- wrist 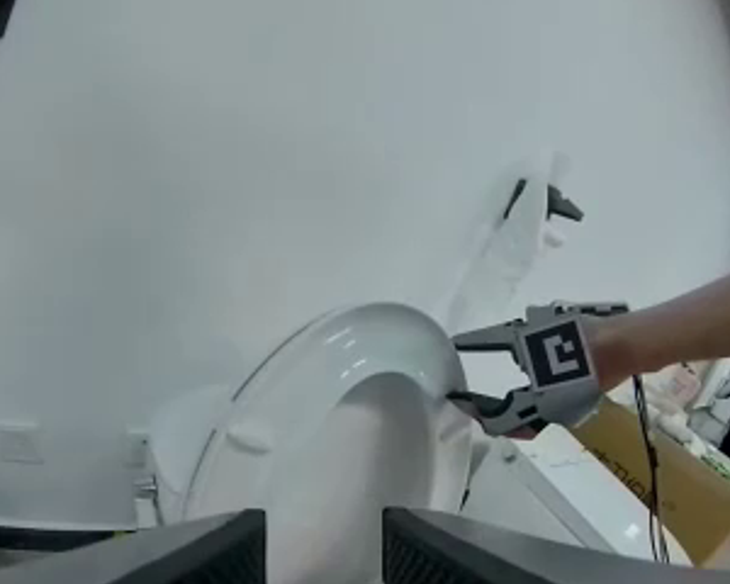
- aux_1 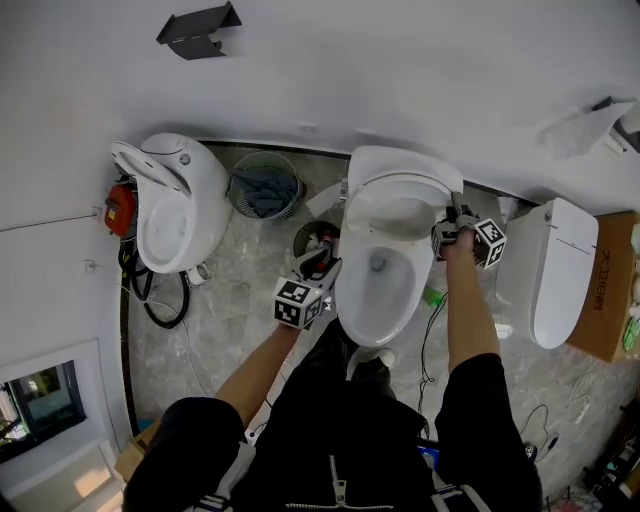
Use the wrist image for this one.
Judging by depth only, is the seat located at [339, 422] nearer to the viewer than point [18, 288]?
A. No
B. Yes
B

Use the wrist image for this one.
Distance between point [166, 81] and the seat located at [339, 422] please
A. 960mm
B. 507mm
B

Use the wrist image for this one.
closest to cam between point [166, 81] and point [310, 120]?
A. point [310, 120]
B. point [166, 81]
B

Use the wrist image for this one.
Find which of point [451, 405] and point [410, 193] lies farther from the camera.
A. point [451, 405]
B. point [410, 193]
B

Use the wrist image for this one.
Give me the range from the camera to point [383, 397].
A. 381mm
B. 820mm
A

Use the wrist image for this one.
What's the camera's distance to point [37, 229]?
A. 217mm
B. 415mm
B

